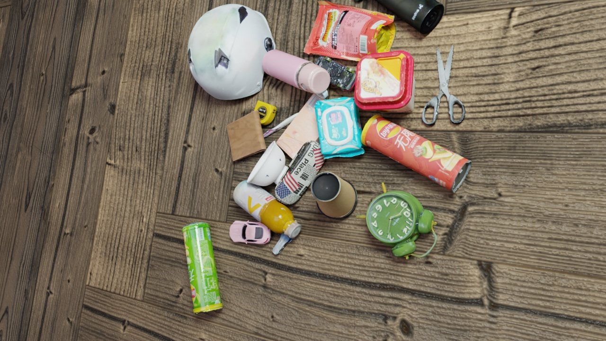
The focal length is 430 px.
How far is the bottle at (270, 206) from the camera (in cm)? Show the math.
Edges: (236, 186), (298, 234)
Real span across the line of sight ≈ 18.4 cm
Span in the image = √((298 - 236)² + (234 - 186)²) = 78 px
Distance from the camera = focal length × real span / span in the image = 430 × 18.4 / 78 = 101.4 cm
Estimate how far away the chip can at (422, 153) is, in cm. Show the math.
Edges: (364, 126), (465, 177)
Real span across the line of sight ≈ 23.0 cm
Span in the image = √((465 - 364)² + (177 - 126)²) = 113 px
Distance from the camera = focal length × real span / span in the image = 430 × 23.0 / 113 = 87.5 cm
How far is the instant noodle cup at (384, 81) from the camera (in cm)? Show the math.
Edges: (385, 52), (386, 112)
Real span across the line of sight ≈ 12.4 cm
Span in the image = √((386 - 385)² + (112 - 52)²) = 60 px
Distance from the camera = focal length × real span / span in the image = 430 × 12.4 / 60 = 88.9 cm
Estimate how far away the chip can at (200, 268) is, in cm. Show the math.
Edges: (196, 222), (208, 311)
Real span across the line of sight ≈ 22.5 cm
Span in the image = √((208 - 196)² + (311 - 222)²) = 90 px
Distance from the camera = focal length × real span / span in the image = 430 × 22.5 / 90 = 107.5 cm
